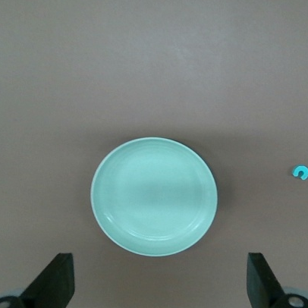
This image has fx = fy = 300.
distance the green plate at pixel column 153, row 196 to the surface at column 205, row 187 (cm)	9
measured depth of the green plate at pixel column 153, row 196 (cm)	49
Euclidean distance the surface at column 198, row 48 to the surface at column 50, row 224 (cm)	38
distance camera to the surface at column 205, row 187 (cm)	47
